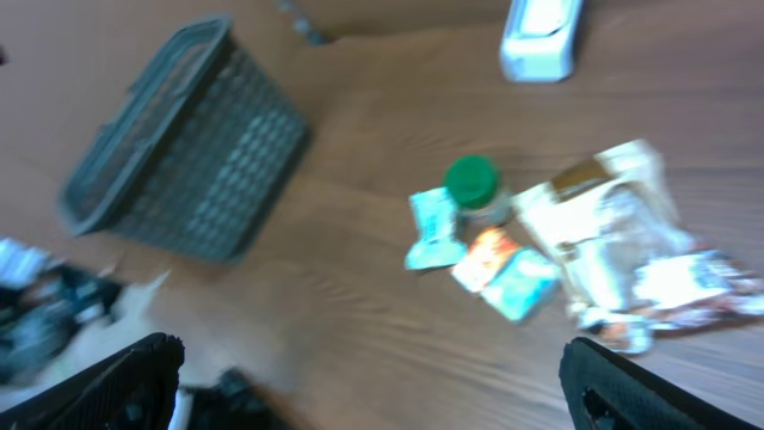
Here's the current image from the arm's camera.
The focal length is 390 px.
Which side edge of the image, right or left, would the teal packet located at (523, 284) reach first if pushed sideways along the shortest route out?
a) left b) right
Answer: b) right
If your eyes travel up the frame, which of the bottle located at (481, 196) or the teal packet located at (523, 284) is the final one they meet?
a) the teal packet b) the bottle
Answer: b) the bottle
